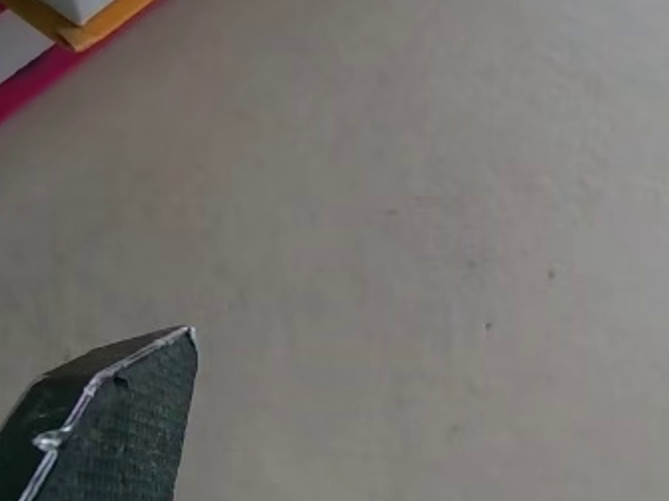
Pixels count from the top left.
Question: Of pixel x=38, y=238 and pixel x=204, y=8, which one is farther from the camera?
Answer: pixel x=204, y=8

Question: Check whether the distance from the camera to pixel x=472, y=318 is below 12 cm.
Answer: Nope.

Question: Okay, how far behind pixel x=288, y=488 does pixel x=540, y=44 sit? (in centimeters)
Answer: 6.1

Question: Estimate depth: pixel x=554, y=222. (in centimeters)
Answer: 20.1

Question: How far off is pixel x=178, y=80 from whoever took this picture? (in centimeters)
Answer: 20.6

